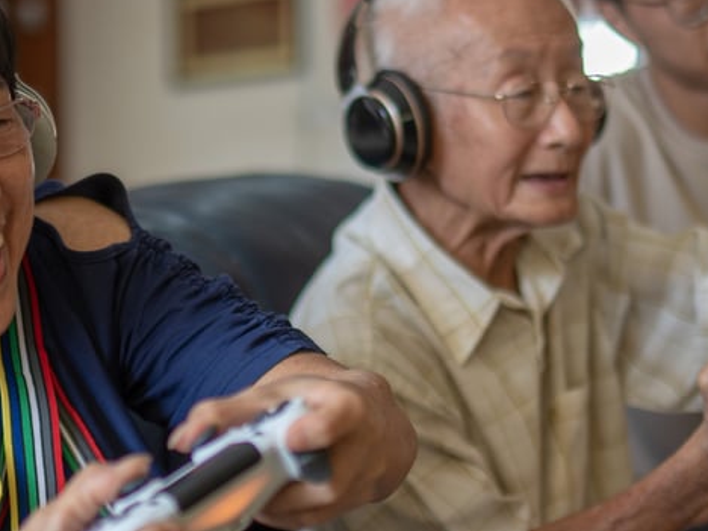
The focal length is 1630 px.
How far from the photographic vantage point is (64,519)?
88 centimetres

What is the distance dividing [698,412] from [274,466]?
99 centimetres

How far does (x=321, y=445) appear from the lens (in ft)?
3.33

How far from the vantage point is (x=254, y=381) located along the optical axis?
1198mm

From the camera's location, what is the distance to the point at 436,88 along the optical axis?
1.65 meters

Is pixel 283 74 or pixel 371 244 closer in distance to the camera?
pixel 371 244

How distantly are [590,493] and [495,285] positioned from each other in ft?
0.78

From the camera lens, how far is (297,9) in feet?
23.5

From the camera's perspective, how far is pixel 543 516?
1.60 m

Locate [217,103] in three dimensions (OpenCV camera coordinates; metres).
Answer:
(-0.64, -0.75, 7.55)

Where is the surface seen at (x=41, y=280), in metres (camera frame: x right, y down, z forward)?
(-0.25, 0.01, 1.27)

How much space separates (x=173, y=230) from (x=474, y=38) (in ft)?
1.55

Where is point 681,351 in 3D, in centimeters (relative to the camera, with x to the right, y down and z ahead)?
(36, 9, 179)

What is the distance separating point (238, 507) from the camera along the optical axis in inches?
36.4

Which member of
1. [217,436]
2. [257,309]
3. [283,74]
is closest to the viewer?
[217,436]

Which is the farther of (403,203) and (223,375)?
(403,203)

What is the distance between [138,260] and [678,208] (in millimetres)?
1014

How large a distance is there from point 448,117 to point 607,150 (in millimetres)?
554

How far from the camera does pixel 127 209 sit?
138 cm

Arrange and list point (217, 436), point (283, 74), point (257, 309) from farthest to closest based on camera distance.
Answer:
point (283, 74)
point (257, 309)
point (217, 436)

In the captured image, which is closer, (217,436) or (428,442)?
(217,436)

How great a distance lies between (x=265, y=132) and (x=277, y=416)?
20.8 ft

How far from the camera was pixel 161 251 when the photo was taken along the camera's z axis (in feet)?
4.38
